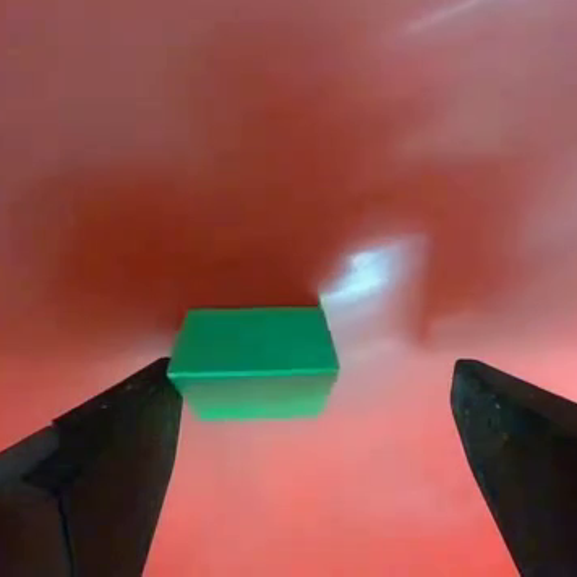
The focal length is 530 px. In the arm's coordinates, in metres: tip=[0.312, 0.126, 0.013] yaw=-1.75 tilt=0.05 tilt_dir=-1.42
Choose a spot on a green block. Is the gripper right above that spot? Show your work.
Green block: at (253, 365)
Spot straight below the gripper: (318, 381)
Error right in the image ≈ -0.014 m
Error up in the image ≈ 0.009 m
Image right, in the arm's axes = (cos(yaw), sin(yaw)) = (cos(-1.75), sin(-1.75)) = (-0.178, -0.984)
Image up, in the arm's axes = (-sin(yaw), cos(yaw)) = (0.984, -0.178)
Move = error right · image right + error up · image up = -0.014 · (-0.178, -0.984) + 0.009 · (0.984, -0.178) = (0.011, 0.012) m
Target = tip + move = (0.312, 0.126) + (0.011, 0.012) = (0.323, 0.138) m
Length of the move = √(0.011² + 0.012²) = 0.016 m
Lined up (within 0.02 m)? 0.016 < 0.02, so yes
